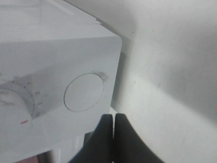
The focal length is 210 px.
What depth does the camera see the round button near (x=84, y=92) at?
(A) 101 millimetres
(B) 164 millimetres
(B) 164 millimetres
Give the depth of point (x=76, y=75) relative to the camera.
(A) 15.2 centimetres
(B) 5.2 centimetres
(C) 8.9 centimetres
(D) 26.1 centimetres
(A) 15.2 centimetres
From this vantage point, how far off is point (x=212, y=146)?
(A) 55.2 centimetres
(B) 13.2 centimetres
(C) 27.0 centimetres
(B) 13.2 centimetres
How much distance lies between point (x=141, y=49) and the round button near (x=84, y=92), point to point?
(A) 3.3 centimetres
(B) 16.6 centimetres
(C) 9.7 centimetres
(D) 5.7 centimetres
(D) 5.7 centimetres
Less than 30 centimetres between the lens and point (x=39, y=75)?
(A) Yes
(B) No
(A) Yes
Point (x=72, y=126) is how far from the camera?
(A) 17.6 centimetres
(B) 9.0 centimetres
(A) 17.6 centimetres
